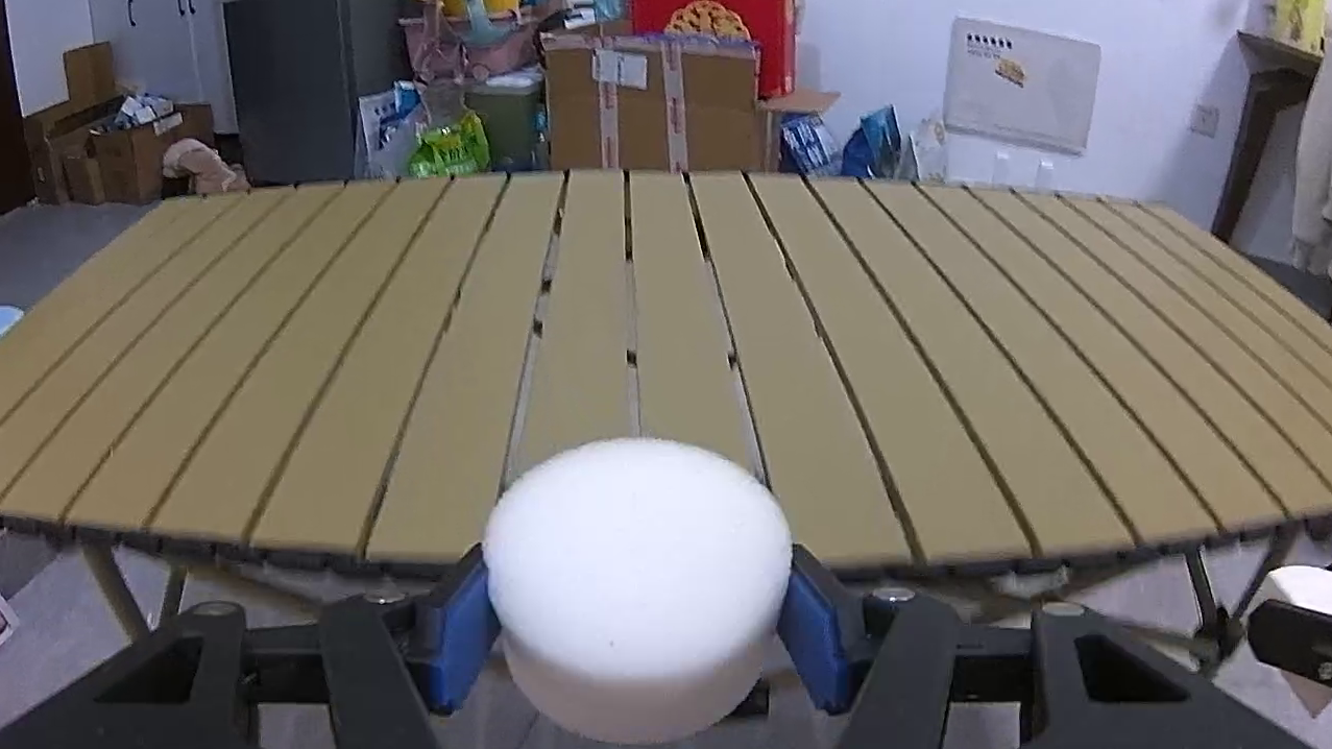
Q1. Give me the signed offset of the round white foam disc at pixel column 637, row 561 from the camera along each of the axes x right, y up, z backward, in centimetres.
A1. (-0.1, -3.1, -12.4)

